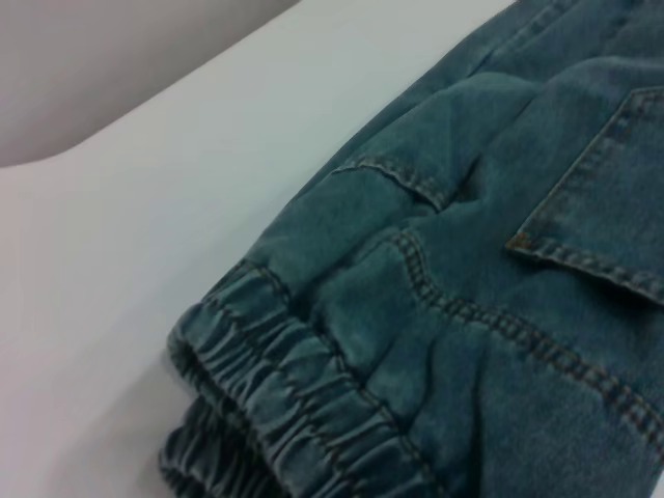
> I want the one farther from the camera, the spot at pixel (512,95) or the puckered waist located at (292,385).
the spot at pixel (512,95)
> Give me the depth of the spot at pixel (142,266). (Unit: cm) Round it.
29 cm
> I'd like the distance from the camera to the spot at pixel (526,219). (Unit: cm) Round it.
27 cm
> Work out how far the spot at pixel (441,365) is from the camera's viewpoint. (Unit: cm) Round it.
22 cm
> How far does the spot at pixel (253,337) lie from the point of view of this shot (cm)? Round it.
22 cm
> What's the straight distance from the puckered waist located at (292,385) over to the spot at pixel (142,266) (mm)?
118 mm
